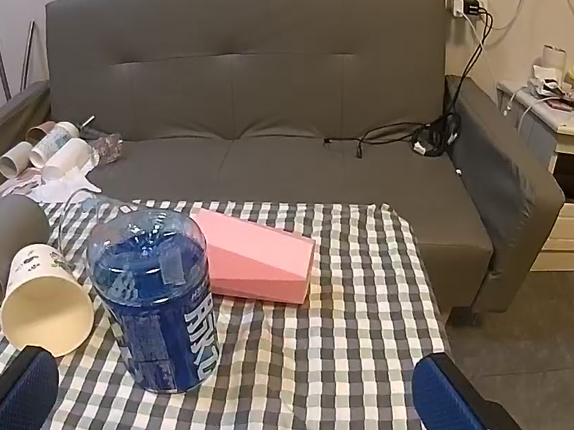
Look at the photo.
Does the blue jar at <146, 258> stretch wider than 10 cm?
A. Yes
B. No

B

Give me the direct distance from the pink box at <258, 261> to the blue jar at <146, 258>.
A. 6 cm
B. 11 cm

B

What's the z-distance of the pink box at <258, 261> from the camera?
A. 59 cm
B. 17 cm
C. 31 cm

C

